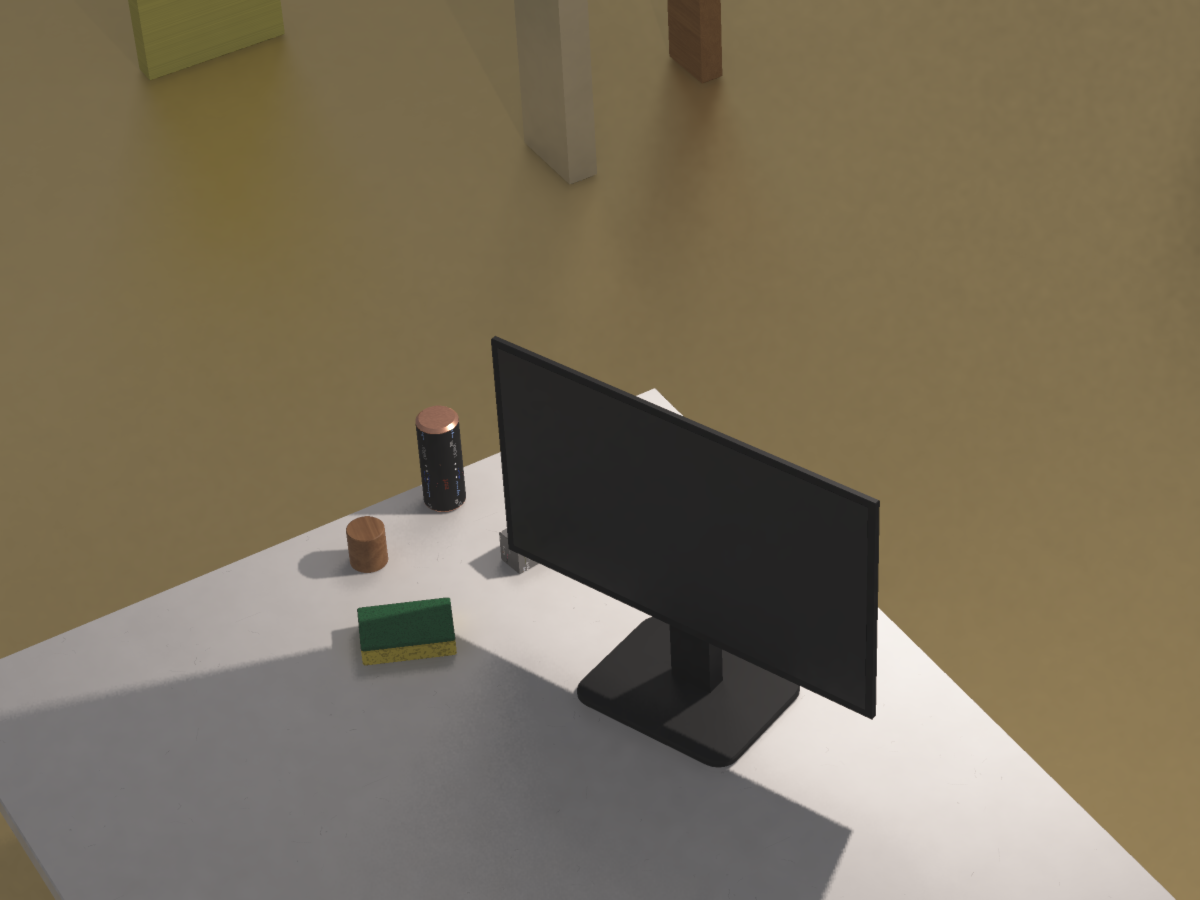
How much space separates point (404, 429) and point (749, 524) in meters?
2.006

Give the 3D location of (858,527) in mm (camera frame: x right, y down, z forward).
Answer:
(269, 81, 3202)

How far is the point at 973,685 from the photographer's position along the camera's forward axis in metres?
4.710

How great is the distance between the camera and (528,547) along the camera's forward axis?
3.582 meters

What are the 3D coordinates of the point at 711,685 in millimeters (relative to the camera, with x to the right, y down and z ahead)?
(128, 271, 3532)

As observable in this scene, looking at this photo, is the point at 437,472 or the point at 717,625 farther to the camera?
the point at 437,472

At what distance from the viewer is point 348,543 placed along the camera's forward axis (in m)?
3.723

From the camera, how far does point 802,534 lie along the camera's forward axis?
326.4 centimetres

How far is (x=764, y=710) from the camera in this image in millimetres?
3511

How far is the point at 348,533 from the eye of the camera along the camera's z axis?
3.715 m

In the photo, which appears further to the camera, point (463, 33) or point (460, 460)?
point (463, 33)

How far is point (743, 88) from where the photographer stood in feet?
19.733

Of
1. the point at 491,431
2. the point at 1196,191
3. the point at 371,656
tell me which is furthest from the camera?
the point at 1196,191

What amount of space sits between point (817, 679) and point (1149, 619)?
1.550 metres

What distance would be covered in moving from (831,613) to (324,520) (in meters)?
1.905

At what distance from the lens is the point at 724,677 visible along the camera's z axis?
3556 mm

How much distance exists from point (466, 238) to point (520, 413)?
7.392 feet
